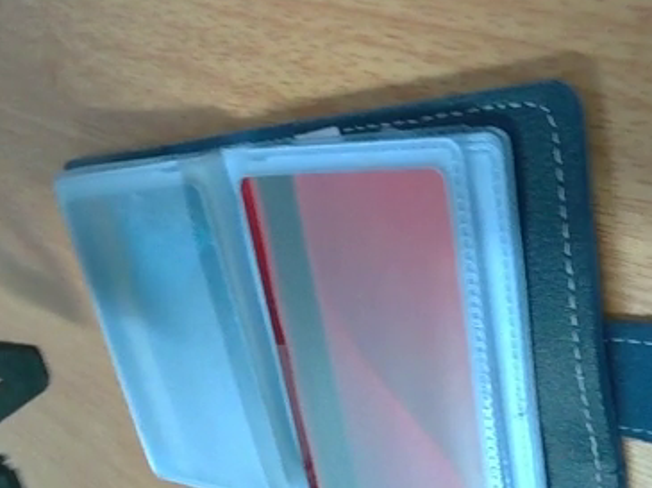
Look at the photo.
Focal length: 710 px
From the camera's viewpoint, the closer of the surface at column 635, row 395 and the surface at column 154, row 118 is the surface at column 635, row 395.
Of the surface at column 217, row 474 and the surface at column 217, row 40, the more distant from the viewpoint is the surface at column 217, row 474.
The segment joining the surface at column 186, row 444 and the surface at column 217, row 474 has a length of 12 millimeters.
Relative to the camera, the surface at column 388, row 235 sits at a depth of 127 millimeters.
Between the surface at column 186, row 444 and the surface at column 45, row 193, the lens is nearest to the surface at column 186, row 444.
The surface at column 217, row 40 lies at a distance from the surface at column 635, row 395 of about 111 millimeters.
